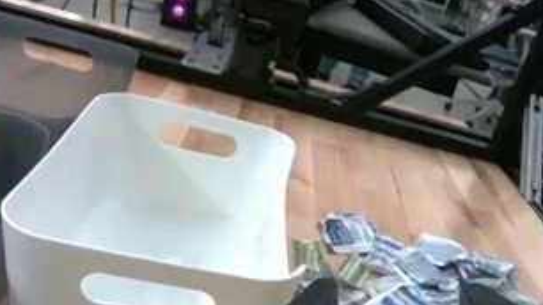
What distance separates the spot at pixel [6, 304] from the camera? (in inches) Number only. 13
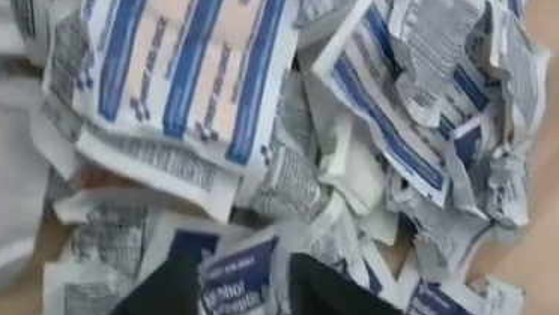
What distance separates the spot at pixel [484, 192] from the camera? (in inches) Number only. 8
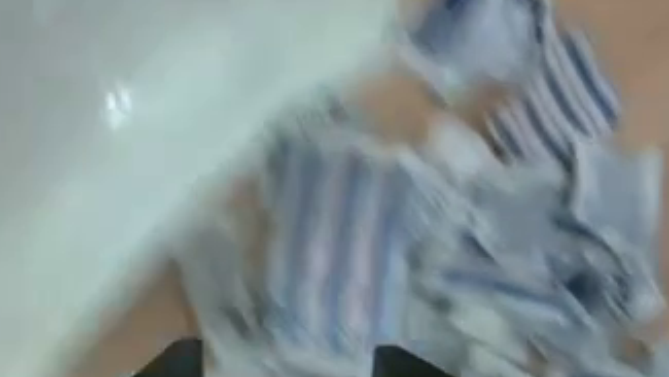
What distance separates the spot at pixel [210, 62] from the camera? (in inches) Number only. 10
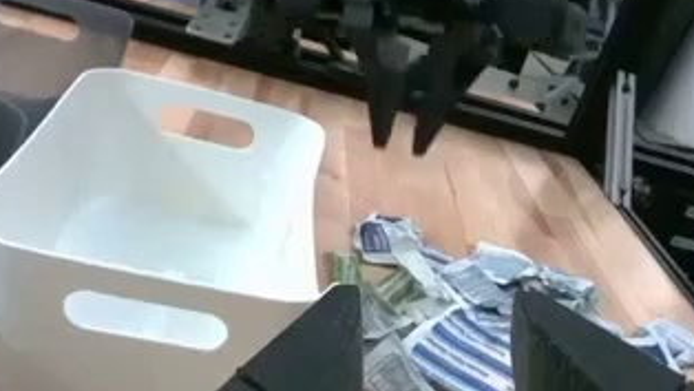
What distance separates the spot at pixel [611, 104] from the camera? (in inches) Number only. 31
